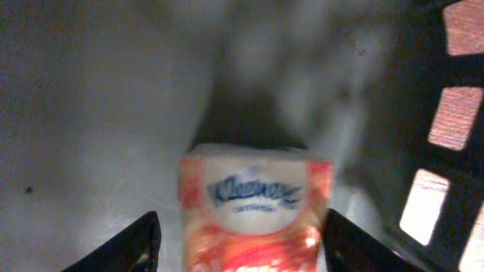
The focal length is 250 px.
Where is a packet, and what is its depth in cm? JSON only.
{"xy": [254, 191], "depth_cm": 7.4}
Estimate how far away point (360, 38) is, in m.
0.095
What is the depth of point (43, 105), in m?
0.094
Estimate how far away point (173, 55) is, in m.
0.093
